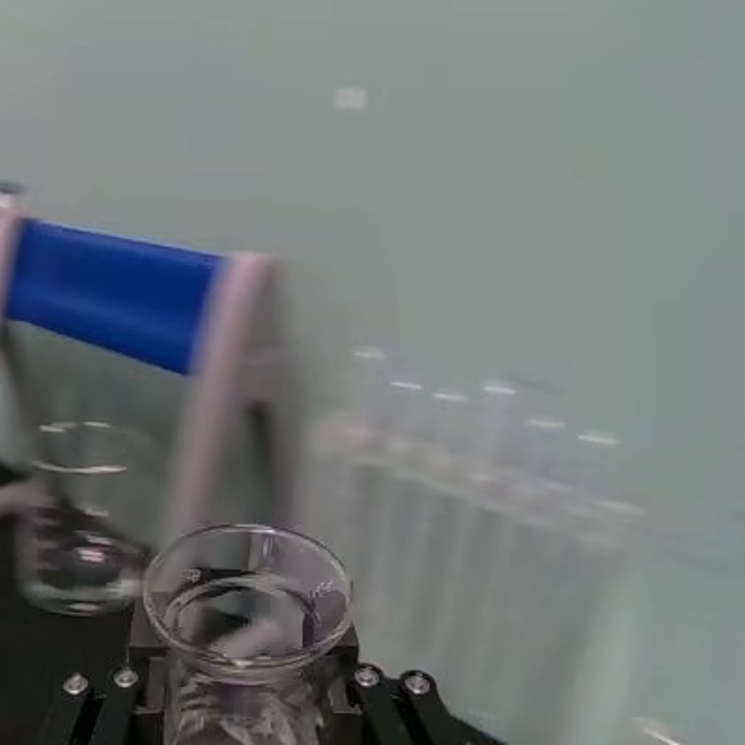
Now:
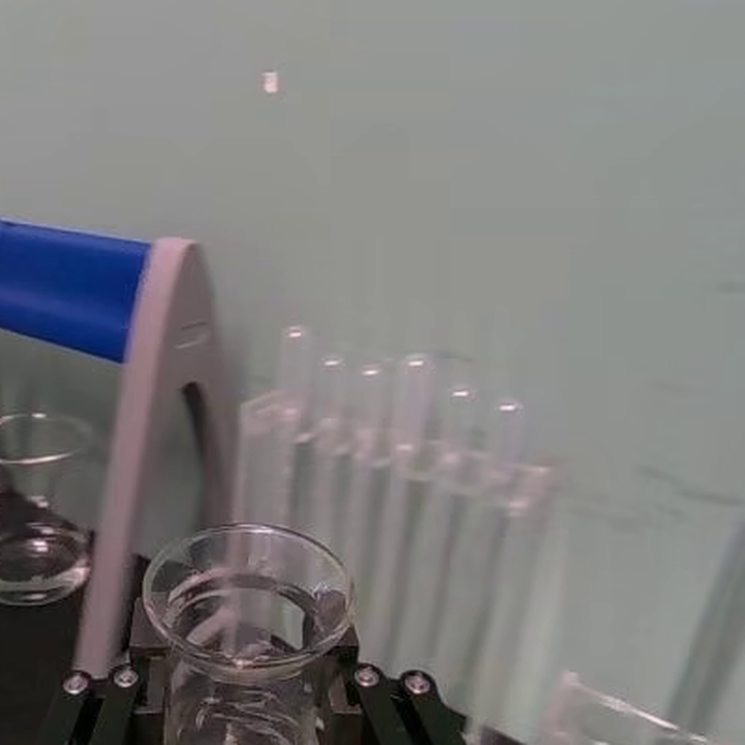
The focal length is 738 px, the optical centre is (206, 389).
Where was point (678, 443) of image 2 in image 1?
out of view
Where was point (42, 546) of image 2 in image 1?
[94, 555]
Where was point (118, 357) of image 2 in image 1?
[183, 369]
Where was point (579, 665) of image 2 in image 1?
[654, 712]
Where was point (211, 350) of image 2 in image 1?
[282, 368]
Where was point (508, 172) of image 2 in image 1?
[600, 197]
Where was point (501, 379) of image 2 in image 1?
[582, 410]
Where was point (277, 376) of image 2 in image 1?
[342, 396]
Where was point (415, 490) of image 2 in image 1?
[488, 520]
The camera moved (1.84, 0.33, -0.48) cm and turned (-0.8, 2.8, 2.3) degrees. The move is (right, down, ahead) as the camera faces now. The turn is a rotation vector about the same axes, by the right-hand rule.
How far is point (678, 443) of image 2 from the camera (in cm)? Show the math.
In image 1: out of view, so can't triangulate
Estimated depth ≈ 34.0 cm
